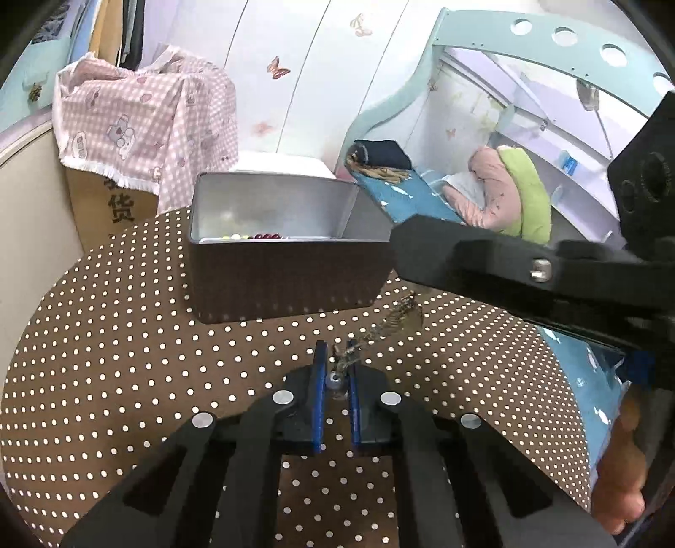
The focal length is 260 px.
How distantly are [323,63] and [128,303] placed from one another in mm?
1457

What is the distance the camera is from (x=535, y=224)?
44.12 inches

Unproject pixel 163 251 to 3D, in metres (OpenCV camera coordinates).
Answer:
(-0.153, -0.027, 0.190)

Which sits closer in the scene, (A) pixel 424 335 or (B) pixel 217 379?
(B) pixel 217 379

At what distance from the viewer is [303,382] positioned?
0.296 feet

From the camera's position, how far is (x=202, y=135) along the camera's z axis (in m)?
0.643

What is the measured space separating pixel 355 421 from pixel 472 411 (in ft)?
0.489

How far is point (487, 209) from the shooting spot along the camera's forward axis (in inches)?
48.05

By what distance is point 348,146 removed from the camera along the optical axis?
1401mm

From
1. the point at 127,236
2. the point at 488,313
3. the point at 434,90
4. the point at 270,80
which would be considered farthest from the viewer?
the point at 434,90

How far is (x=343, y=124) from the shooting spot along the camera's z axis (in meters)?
1.319

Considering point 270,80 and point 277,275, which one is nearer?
point 277,275

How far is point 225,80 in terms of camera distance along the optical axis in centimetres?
75.0

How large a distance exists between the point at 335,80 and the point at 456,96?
2.783 ft

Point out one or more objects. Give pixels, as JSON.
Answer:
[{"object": "chain necklace", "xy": [392, 322]}]

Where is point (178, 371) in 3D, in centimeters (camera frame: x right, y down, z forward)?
(-9.6, 5.4, 12.9)

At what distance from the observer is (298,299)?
0.578 feet

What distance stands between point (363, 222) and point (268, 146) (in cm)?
134.9
